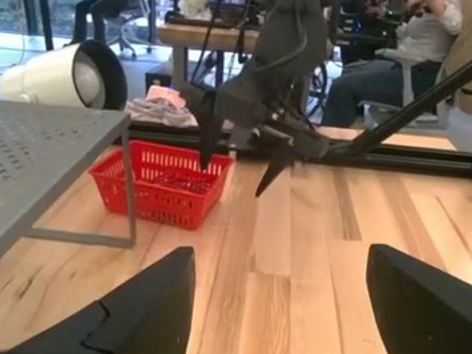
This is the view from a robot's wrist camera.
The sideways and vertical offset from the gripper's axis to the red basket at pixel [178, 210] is 9.2 centimetres to the left and 14.2 centimetres down.
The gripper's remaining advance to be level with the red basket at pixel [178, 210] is 37.2 centimetres.
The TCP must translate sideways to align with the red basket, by 9.2 centimetres to the left.
